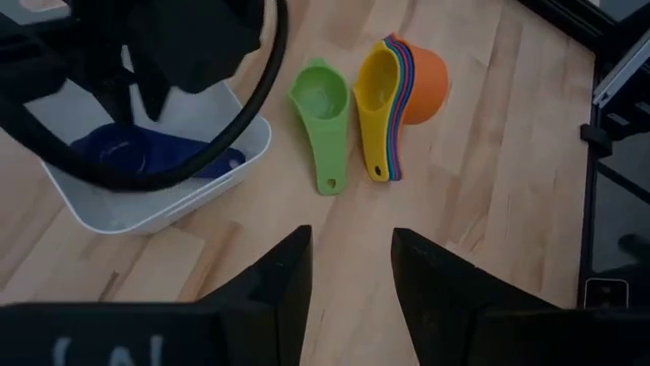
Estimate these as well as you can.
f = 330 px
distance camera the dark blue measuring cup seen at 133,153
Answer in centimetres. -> 27cm.
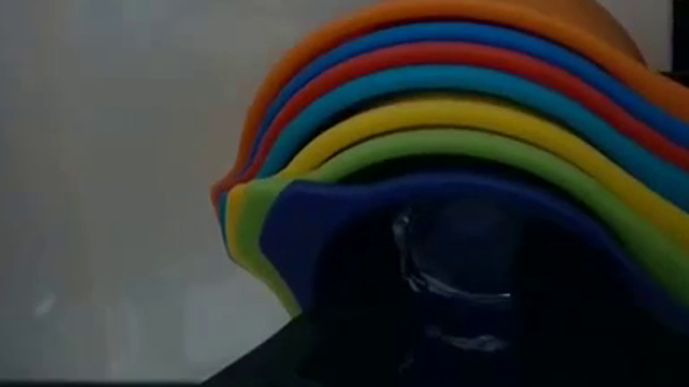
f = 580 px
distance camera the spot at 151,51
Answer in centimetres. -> 14cm.
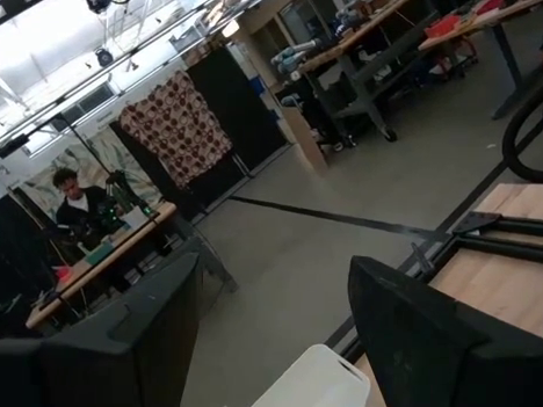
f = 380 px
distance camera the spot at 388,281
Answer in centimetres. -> 9cm.
